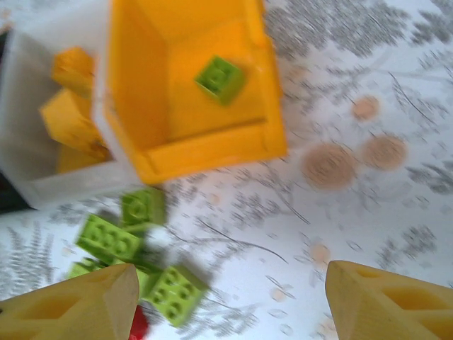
which way does the orange bin @ (173, 131) need to move to get to the white bin @ (29, 152)? left or right?
Answer:
left
To get to the light green lego @ (106, 241), what vertical direction in the photo does the orange bin @ (173, 131) need to move in?
Answer:
down
Should the white bin @ (29, 152) go down or up in the frame in order to reach the light green lego @ (106, 241)?
Answer:
down
Hey, if someone wanted to slide the light green lego @ (106, 241) so it lines up with the gripper, would they push it right or left in the photo?
Answer:
right
